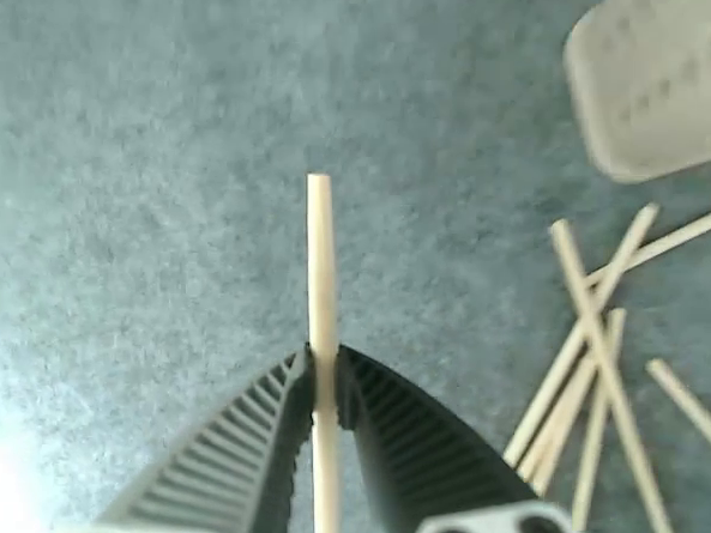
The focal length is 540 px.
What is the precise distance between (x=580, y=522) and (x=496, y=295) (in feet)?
0.344

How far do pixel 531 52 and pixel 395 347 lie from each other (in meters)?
0.141

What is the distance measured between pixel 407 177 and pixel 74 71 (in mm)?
163

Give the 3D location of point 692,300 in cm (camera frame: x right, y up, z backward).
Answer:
(14.3, -1.4, -22.9)

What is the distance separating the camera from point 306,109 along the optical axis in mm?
245

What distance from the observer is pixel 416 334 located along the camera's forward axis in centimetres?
24.3

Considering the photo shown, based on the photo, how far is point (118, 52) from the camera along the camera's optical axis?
254 millimetres

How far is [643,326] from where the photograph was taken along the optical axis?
0.232 metres

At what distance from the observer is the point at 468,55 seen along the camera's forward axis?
0.237 metres

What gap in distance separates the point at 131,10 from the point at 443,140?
0.156m

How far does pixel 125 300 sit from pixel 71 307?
0.028 metres

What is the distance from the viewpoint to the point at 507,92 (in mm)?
235

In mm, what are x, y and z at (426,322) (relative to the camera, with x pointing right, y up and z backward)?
(32, -25, -242)

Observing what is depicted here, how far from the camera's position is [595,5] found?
22.9 cm

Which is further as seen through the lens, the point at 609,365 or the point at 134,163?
the point at 134,163

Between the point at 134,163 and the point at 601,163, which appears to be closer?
the point at 601,163

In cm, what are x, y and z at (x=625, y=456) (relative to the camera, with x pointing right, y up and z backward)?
(11.7, -8.3, -23.4)

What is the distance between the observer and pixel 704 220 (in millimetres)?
226

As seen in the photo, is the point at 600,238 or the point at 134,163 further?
the point at 134,163

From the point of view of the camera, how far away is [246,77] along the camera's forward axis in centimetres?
24.8

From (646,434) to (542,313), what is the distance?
6.8 centimetres
